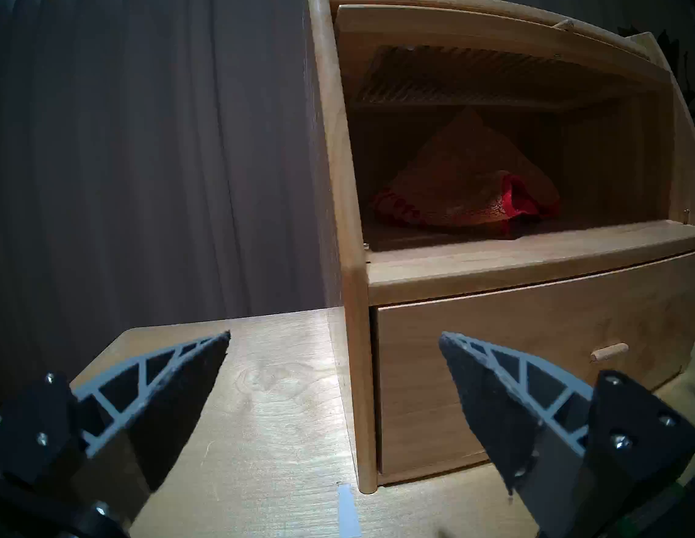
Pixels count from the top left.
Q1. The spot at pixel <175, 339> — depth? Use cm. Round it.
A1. 45cm

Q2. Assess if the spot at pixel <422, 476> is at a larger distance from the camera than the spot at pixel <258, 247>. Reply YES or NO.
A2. NO

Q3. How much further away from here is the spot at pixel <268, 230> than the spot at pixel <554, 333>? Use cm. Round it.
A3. 82cm

